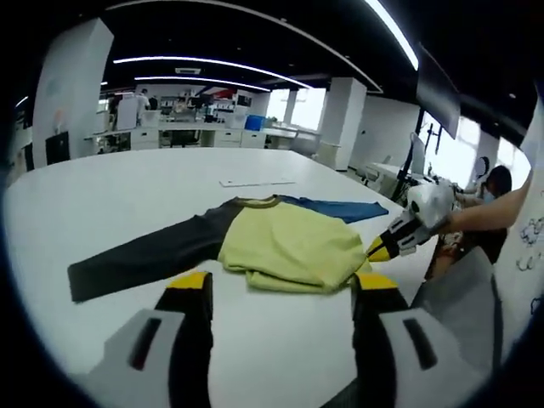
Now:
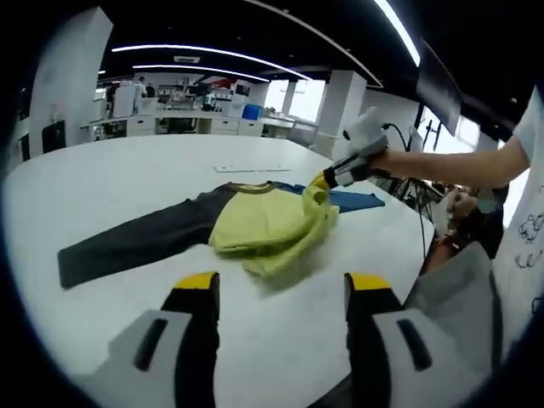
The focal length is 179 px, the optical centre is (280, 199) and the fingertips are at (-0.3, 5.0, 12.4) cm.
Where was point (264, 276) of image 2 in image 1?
[273, 288]
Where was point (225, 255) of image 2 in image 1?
[234, 270]
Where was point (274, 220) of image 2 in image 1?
[280, 234]
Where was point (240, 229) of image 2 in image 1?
[249, 244]
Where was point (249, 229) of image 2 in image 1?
[257, 244]
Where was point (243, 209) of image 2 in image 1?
[250, 224]
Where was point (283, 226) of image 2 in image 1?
[290, 240]
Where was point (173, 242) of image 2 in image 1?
[183, 258]
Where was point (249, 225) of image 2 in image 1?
[257, 240]
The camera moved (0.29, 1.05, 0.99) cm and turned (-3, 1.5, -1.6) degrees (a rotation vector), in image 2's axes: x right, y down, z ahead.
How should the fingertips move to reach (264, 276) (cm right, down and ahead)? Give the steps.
Same point in image 1: (273, 288)
Lens distortion: small
With the camera's turn undone = (273, 288) rotated by (3, -1.5, 1.6) degrees = (266, 276)
Parallax in x = 266 − 264 = 2 px, too small to triangulate
Depth by eye ≈ 24.4 cm
Right of the camera ≈ -2.3 cm
Down from the camera ≈ 11.1 cm
From the fingertips = (right, down, depth) − fingertips = (-2.3, 11.1, 24.4) − (-0.3, 5.0, 12.4) = (-2.0, 6.1, 12.0) cm
If I closed now, would that point be between the fingertips? no
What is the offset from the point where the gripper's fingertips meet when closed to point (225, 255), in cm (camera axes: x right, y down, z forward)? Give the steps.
Same point in image 1: (234, 270)
Lens distortion: small
With the camera's turn undone = (234, 270) rotated by (3, -1.5, 1.6) degrees = (228, 258)
Parallax in x = 228 − 225 = 3 px, too small to triangulate
Depth by eye ≈ 26.5 cm
Right of the camera ≈ -8.6 cm
Down from the camera ≈ 8.8 cm
From the fingertips = (right, down, depth) − fingertips = (-8.6, 8.8, 26.5) − (-0.3, 5.0, 12.4) = (-8.3, 3.8, 14.1) cm
If I closed now, would that point be between the fingertips? no
